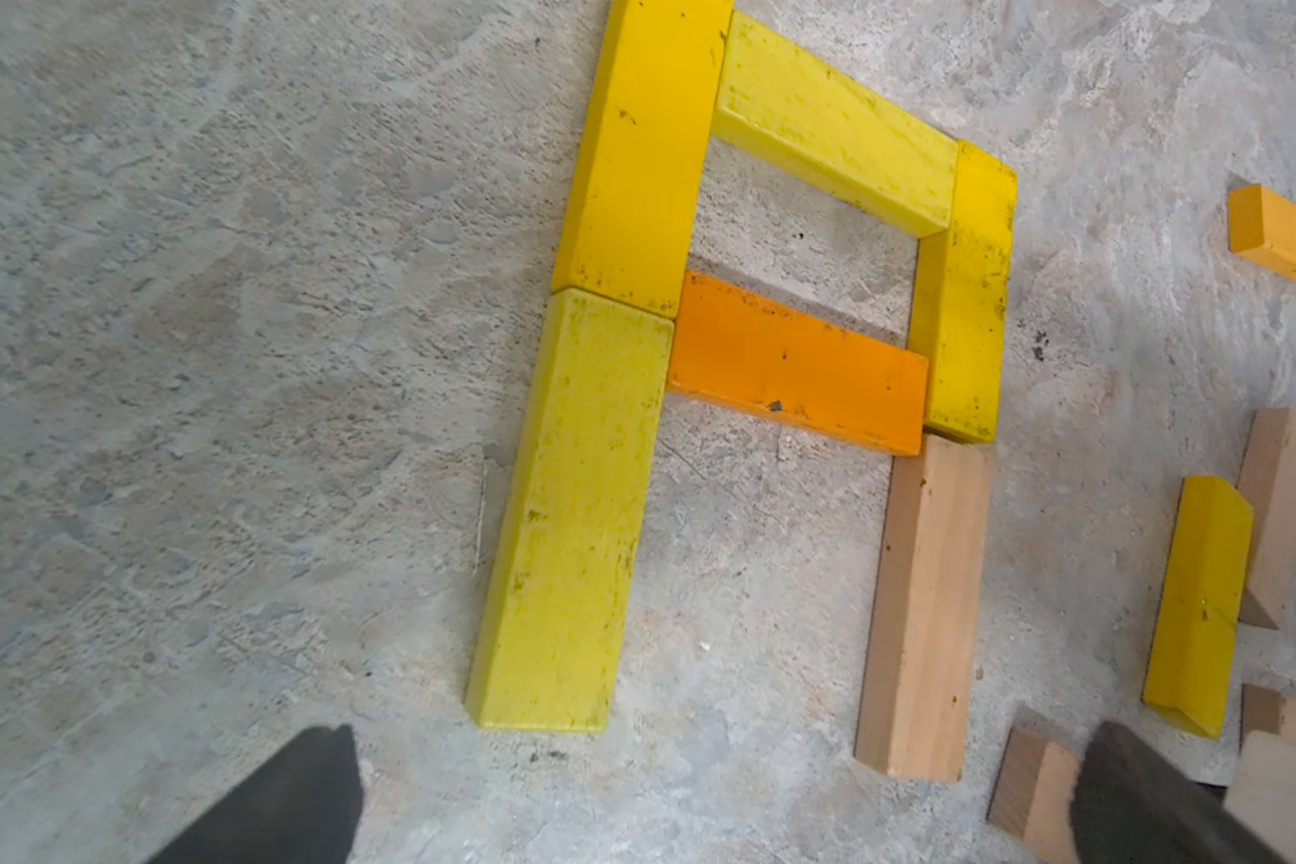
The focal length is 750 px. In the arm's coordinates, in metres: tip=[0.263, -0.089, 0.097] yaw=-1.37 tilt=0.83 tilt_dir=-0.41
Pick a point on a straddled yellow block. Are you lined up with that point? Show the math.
Straddled yellow block: at (561, 577)
Going straight down, the gripper lands at: (532, 643)
Gap right in the picture ≈ 0.007 m
Gap up in the picture ≈ 0.012 m
Picture right, in the arm's axes = (cos(yaw), sin(yaw)) = (cos(-1.37), sin(-1.37)) = (0.199, -0.980)
Picture up, in the arm's axes = (-sin(yaw), cos(yaw)) = (0.980, 0.199)
Move = gap right × picture right + gap up × picture up = 0.007 × (0.199, -0.980) + 0.012 × (0.980, 0.199) = (0.013, -0.004) m
Goal = tip + move = (0.263, -0.089) + (0.013, -0.004) = (0.276, -0.093) m
Distance to move = √(0.013² + (-0.004)²) = 0.014 m
Lined up (within 0.02 m)? 0.014 < 0.02, so yes
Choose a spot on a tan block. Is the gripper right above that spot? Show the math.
Tan block: at (1275, 482)
Going straight down, the gripper lands at: (532, 643)
Gap right in the picture ≈ 0.320 m
Gap up in the picture ≈ 0.026 m
Picture right, in the arm's axes = (cos(yaw), sin(yaw)) = (cos(-1.37), sin(-1.37)) = (0.199, -0.980)
Picture up, in the arm's axes = (-sin(yaw), cos(yaw)) = (0.980, 0.199)
Move = gap right × picture right + gap up × picture up = 0.320 × (0.199, -0.980) + 0.026 × (0.980, 0.199) = (0.089, -0.308) m
Goal = tip + move = (0.263, -0.089) + (0.089, -0.308) = (0.352, -0.397) m
Distance to move = √(0.089² + (-0.308)²) = 0.321 m
Lined up (within 0.02 m)? 0.321 ≥ 0.02, so no
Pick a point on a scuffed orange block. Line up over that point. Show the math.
Scuffed orange block: at (1275, 234)
Going straight down, the gripper lands at: (532, 643)
Gap right in the picture ≈ 0.340 m
Gap up in the picture ≈ 0.129 m
Picture right, in the arm's axes = (cos(yaw), sin(yaw)) = (cos(-1.37), sin(-1.37)) = (0.199, -0.980)
Picture up, in the arm's axes = (-sin(yaw), cos(yaw)) = (0.980, 0.199)
Move = gap right × picture right + gap up × picture up = 0.340 × (0.199, -0.980) + 0.129 × (0.980, 0.199) = (0.194, -0.308) m
Goal = tip + move = (0.263, -0.089) + (0.194, -0.308) = (0.457, -0.397) m
Distance to move = √(0.194² + (-0.308)²) = 0.364 m
Lined up to begin with (within 0.02 m)? 0.364 ≥ 0.02, so no
